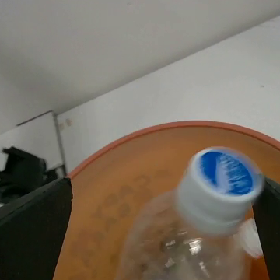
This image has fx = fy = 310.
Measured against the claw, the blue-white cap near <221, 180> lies right.
